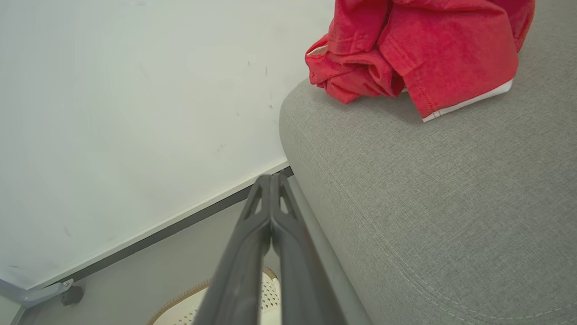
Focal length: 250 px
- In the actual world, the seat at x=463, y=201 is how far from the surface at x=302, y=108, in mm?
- approx. 304 mm
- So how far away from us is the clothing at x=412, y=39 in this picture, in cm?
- approx. 26.1 cm
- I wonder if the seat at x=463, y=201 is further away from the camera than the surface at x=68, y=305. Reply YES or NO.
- NO
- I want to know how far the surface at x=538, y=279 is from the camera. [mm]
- approx. 161 mm
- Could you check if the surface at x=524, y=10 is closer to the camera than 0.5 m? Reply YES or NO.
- YES
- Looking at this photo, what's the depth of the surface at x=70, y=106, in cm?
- approx. 58.4 cm
